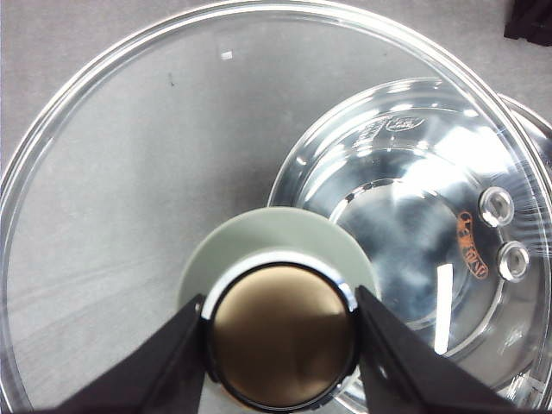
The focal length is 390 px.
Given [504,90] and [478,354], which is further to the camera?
[504,90]

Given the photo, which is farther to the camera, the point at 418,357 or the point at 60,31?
the point at 60,31

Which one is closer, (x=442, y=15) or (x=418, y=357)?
(x=418, y=357)

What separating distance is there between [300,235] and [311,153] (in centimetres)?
19.2

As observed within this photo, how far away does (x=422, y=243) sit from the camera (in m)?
0.352

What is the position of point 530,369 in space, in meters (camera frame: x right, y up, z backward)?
(0.115, -0.077, -0.186)

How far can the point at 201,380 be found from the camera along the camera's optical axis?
0.076 metres

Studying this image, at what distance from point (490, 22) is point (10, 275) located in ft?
1.900

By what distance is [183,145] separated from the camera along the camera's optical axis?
41.5 centimetres

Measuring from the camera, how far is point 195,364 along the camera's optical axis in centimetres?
8.6

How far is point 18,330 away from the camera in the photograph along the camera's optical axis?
1.246ft

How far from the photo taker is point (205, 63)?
1.416ft

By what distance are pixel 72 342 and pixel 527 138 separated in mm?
408

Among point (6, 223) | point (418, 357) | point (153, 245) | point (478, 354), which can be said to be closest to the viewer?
point (418, 357)

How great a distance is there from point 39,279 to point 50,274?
0.037ft

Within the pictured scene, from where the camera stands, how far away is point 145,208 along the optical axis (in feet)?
1.322

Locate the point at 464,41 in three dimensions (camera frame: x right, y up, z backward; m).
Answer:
(0.199, 0.185, -0.443)

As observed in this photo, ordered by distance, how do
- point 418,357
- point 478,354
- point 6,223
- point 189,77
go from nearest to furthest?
point 418,357
point 6,223
point 478,354
point 189,77

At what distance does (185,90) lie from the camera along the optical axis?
16.75 inches

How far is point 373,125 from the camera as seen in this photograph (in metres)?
0.317

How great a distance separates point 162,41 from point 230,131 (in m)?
0.257

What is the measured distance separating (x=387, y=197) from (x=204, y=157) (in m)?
0.192

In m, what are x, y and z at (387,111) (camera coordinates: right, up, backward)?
(0.079, 0.075, -0.309)
